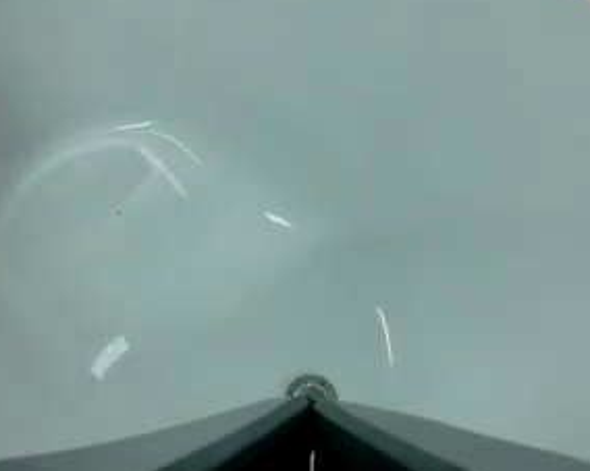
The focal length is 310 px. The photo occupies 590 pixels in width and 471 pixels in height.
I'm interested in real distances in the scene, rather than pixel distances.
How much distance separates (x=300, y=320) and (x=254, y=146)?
0.870 ft

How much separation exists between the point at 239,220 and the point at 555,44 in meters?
0.434

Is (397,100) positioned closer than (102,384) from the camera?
Yes

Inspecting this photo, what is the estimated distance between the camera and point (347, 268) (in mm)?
425

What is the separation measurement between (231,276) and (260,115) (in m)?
0.238

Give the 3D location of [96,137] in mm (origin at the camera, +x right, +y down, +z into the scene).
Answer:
(-376, -187, 532)

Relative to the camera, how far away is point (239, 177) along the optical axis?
0.484 m

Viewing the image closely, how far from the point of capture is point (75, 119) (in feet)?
1.735

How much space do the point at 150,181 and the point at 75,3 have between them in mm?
387

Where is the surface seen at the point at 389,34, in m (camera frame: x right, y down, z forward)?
(0.091, -0.198, 0.271)

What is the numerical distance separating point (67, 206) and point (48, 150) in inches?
5.60

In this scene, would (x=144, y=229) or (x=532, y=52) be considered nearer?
(x=532, y=52)

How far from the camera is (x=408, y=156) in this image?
1.069 feet

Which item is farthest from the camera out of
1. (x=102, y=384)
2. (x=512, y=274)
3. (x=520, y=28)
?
(x=102, y=384)

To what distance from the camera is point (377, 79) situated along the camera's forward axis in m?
0.306

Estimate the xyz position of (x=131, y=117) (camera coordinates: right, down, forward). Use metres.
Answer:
(-0.295, -0.215, 0.519)

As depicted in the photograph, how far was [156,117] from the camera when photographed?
0.513m

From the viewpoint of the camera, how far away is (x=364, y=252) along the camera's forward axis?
409 millimetres

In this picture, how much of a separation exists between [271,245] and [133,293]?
0.730 feet

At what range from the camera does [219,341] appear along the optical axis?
423mm

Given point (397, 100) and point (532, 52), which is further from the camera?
point (397, 100)

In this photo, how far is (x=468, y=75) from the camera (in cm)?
24.3

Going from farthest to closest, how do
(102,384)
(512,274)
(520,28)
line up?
1. (102,384)
2. (512,274)
3. (520,28)
